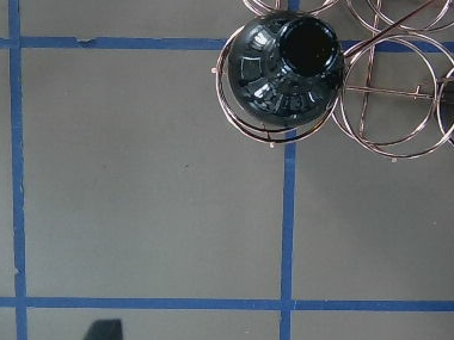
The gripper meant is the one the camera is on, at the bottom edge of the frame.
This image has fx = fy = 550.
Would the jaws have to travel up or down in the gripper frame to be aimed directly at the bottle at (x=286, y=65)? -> up
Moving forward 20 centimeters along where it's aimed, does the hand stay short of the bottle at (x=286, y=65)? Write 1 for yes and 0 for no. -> 0
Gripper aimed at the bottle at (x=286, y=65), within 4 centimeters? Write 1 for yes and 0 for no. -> 0
